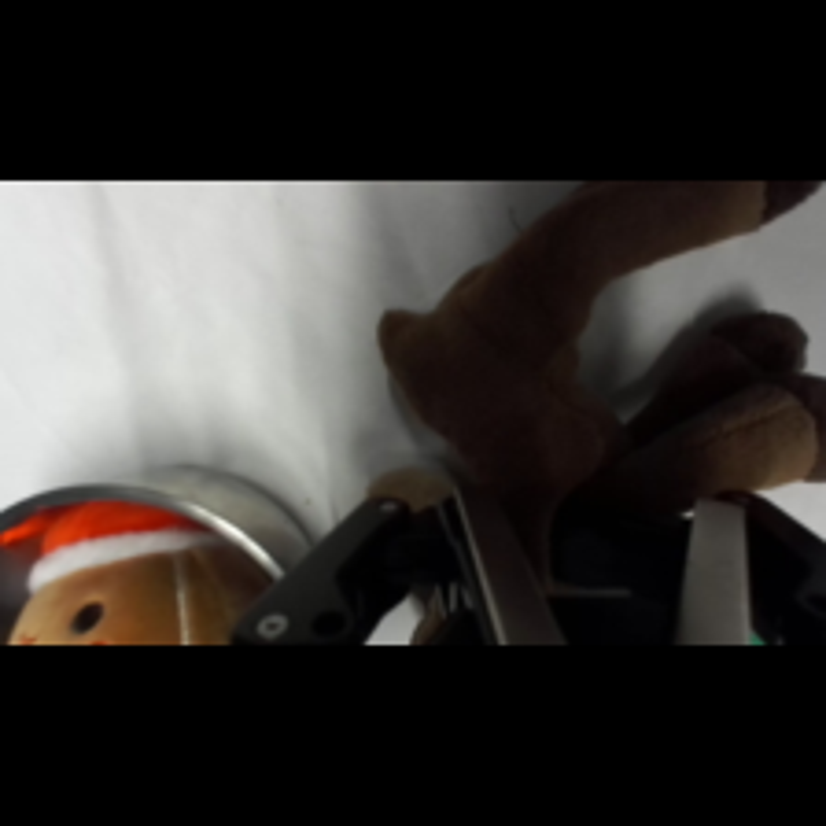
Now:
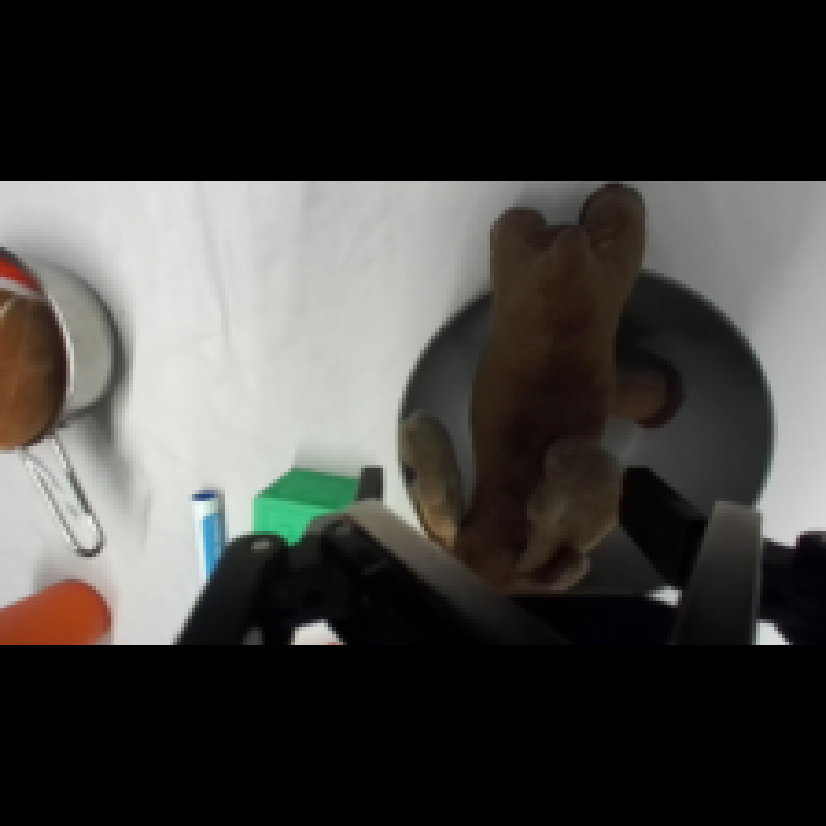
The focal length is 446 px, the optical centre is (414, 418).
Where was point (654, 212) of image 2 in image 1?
out of view
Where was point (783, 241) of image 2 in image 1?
out of view
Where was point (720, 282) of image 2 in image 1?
out of view
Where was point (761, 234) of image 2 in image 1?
out of view
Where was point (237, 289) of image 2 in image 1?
hidden
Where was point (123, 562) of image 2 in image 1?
out of view
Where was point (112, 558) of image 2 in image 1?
out of view
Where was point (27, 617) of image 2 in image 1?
out of view
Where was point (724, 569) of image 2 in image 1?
on the gripper
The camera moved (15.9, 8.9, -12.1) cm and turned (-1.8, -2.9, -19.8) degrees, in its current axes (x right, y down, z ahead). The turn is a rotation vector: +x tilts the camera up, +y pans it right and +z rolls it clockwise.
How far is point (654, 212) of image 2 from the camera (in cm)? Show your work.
Match in image 1: out of view, so can't triangulate
Depth by eye ≈ 24.4 cm
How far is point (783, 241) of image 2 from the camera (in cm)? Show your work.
Match in image 1: out of view, so can't triangulate
Depth by eye ≈ 23.8 cm
